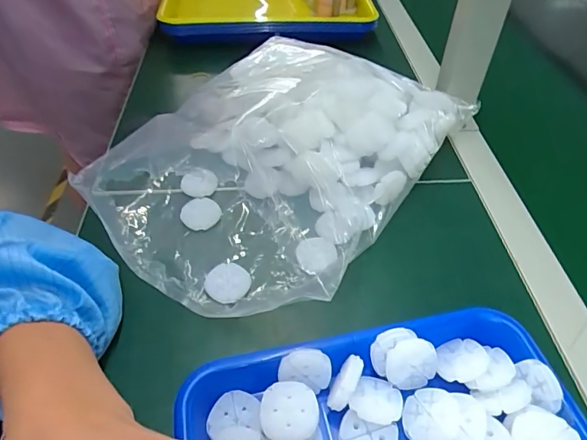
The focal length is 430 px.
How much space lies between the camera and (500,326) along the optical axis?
0.311 m

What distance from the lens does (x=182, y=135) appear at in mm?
455

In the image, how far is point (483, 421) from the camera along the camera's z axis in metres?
0.267

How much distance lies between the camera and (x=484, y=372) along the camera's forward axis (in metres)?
0.290

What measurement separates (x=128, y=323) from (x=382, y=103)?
1.035ft

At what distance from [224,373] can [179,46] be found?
58.1 centimetres

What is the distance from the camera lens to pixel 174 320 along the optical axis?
0.347m

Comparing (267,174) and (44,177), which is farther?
(44,177)

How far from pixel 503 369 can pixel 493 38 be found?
38.1cm

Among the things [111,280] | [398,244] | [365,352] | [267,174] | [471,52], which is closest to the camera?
[365,352]

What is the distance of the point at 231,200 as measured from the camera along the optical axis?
44.3 cm

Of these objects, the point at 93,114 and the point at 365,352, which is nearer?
the point at 365,352

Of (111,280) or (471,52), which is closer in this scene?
(111,280)

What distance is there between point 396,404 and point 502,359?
0.081 meters

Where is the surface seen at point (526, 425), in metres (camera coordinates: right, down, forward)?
(0.139, 0.123, 0.258)

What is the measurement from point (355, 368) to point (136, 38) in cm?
62.0

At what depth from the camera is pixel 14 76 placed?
732mm

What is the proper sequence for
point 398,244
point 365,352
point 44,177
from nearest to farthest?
point 365,352 → point 398,244 → point 44,177

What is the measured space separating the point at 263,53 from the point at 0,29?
42.1 centimetres

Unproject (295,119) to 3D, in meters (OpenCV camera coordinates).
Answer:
(0.002, -0.110, 0.473)

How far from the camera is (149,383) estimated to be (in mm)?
315

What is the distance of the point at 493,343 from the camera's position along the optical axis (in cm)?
31.1

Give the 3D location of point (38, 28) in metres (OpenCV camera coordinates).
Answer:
(-0.359, -0.270, 0.616)
